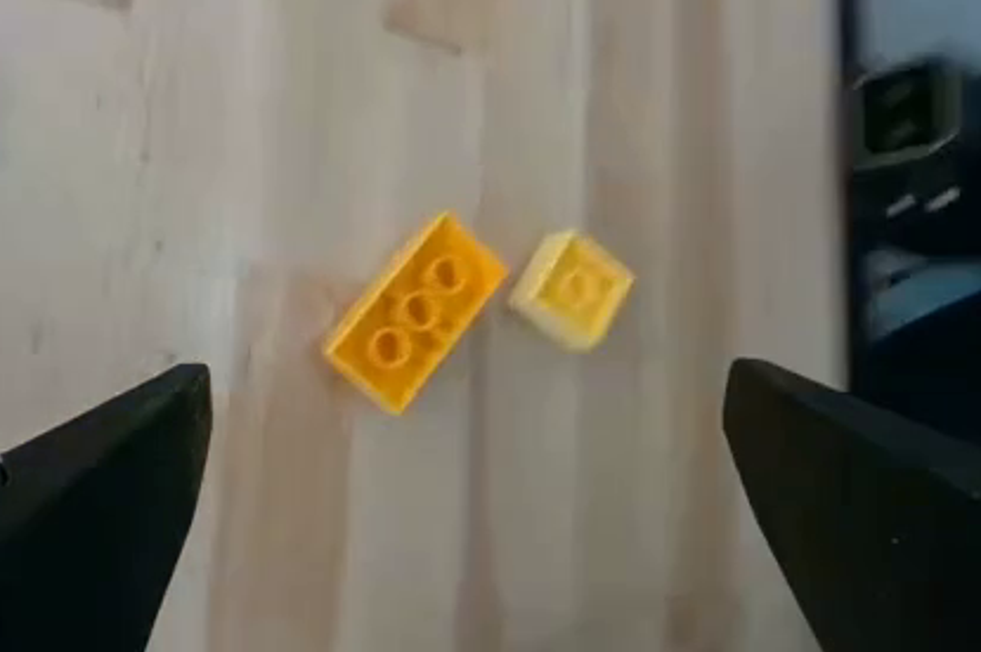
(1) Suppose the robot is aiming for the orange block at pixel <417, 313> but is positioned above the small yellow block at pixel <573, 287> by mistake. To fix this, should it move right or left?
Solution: Left.
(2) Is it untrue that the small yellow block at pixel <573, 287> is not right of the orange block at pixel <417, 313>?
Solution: Yes.
